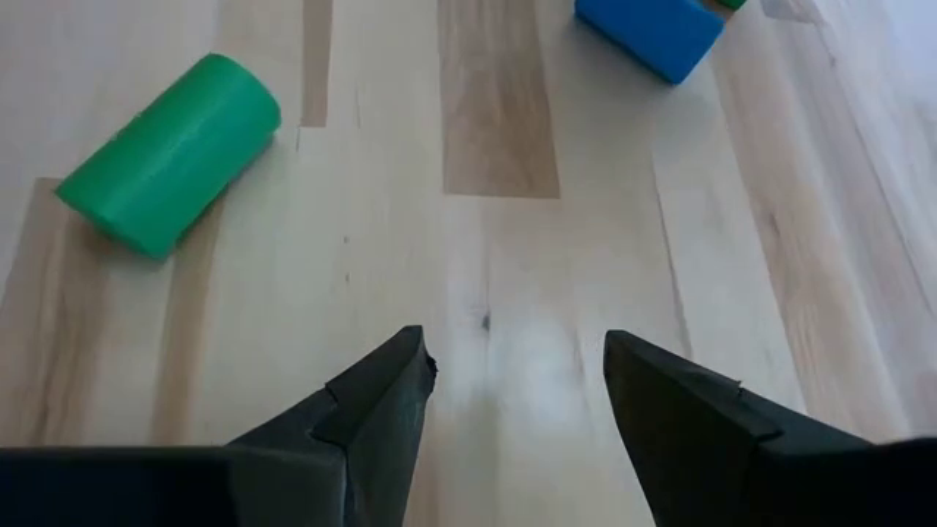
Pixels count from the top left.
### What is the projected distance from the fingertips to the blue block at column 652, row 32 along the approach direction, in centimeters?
12.6 cm

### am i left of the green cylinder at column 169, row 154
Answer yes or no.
No

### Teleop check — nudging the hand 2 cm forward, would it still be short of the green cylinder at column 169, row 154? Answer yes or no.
Yes

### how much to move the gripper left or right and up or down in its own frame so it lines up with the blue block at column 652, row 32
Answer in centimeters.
6.4 cm right, then 7.8 cm up

